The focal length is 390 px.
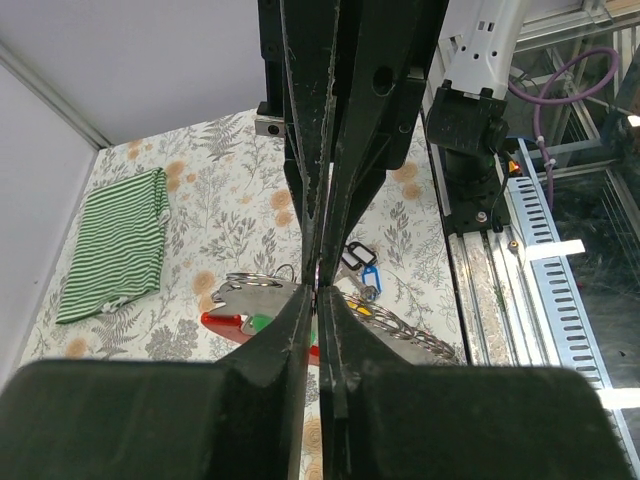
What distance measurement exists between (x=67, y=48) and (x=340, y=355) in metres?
0.896

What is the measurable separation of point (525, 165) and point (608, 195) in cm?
10.7

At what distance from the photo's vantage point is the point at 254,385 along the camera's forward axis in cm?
4.1

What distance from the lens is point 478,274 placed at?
485 millimetres

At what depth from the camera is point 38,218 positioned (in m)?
0.749

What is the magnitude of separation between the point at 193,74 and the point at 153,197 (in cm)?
26.8

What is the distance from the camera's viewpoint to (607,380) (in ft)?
1.286

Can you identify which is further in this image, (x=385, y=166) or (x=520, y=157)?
(x=520, y=157)

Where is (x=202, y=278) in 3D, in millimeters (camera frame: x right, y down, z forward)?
(-188, 52, 610)

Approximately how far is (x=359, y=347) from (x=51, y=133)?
95.5cm

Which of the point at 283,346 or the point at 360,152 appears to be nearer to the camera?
the point at 283,346

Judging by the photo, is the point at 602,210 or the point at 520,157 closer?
the point at 602,210

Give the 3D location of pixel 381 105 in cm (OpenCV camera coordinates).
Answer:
(2.1, -4.9, 13.7)

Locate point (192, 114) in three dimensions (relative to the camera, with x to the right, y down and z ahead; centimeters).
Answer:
(-28.9, -29.1, 85.9)

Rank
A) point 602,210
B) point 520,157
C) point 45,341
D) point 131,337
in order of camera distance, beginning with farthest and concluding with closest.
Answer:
point 45,341
point 131,337
point 520,157
point 602,210

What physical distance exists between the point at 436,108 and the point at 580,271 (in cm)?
25.4

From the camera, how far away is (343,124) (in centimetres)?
14.0

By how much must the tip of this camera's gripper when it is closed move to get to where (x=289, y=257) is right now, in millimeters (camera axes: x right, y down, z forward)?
(-45, -1, 431)

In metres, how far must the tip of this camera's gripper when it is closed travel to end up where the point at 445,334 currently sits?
0.357

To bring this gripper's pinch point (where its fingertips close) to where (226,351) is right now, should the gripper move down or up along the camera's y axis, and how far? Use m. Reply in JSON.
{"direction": "down", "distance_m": 0.128}

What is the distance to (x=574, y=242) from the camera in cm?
46.8

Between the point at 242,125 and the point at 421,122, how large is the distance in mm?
348

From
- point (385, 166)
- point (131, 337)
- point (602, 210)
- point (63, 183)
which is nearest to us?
point (385, 166)

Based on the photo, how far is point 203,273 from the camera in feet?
2.018

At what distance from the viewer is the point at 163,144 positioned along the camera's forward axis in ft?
2.677

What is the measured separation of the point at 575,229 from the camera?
475 millimetres

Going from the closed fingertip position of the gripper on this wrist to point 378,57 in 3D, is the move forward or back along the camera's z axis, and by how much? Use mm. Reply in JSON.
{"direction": "back", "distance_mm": 18}
